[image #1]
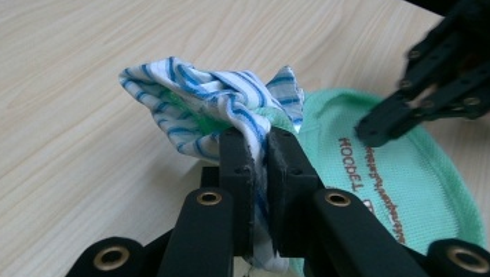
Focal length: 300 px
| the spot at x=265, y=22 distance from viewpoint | 329mm |
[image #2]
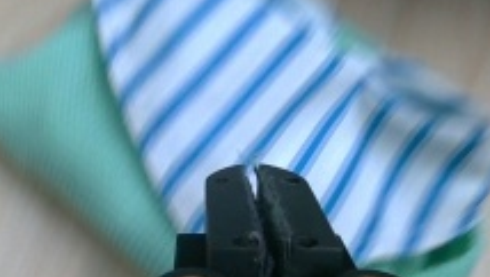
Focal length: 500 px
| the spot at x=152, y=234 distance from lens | 142mm |
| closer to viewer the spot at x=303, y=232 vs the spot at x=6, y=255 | the spot at x=303, y=232 |
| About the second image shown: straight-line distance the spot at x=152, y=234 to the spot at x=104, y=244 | 27mm |
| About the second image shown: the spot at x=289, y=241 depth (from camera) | 78mm |
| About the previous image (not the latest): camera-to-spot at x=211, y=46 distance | 296mm |
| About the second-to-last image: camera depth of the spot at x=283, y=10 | 347mm |
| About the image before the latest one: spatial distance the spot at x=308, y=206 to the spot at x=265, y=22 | 292mm |
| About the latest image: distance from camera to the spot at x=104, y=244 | 160mm |
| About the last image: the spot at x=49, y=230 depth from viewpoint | 158mm |
